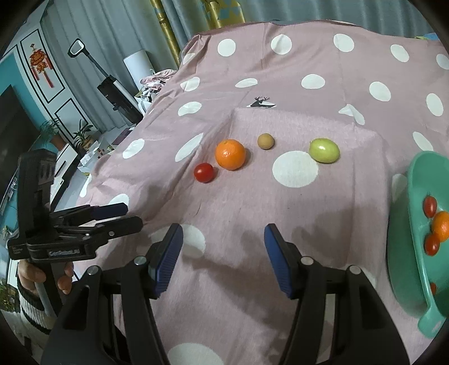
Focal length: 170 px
[request] When the orange at (229, 151) is moved to the white cylinder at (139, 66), does it go right or left in the photo?
[reply] left
[request] To get to the white cylinder, must the small yellow fruit at (265, 141) move right or left in the picture?
[reply] left
[request] Quick check: is the orange at (229, 151) too wide for fingers that open to 0.8 in?
[reply] yes
